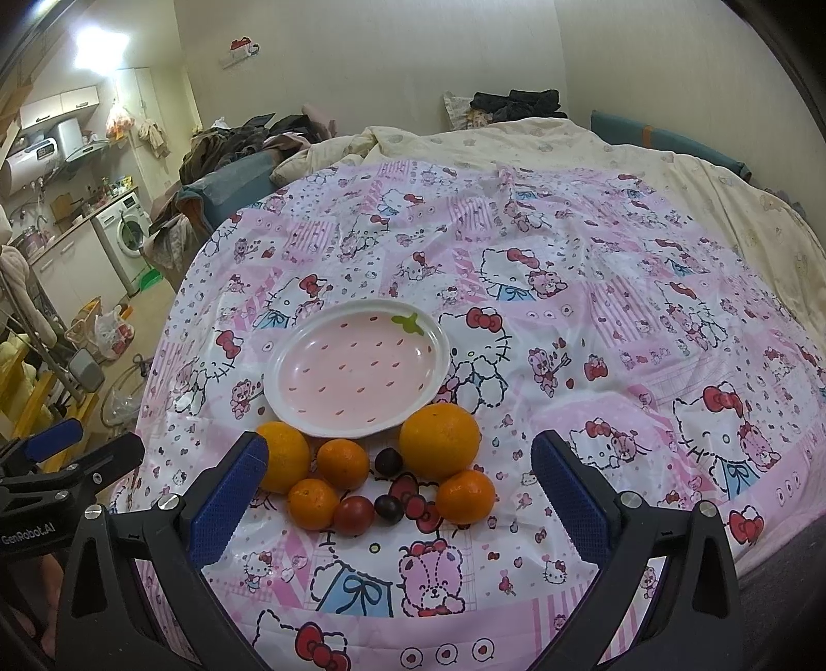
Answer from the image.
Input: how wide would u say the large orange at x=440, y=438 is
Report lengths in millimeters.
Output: 63
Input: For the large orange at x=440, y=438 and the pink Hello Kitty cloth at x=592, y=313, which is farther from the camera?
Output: pink Hello Kitty cloth
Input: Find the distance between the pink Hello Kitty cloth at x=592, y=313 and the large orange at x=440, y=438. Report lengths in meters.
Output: 0.247
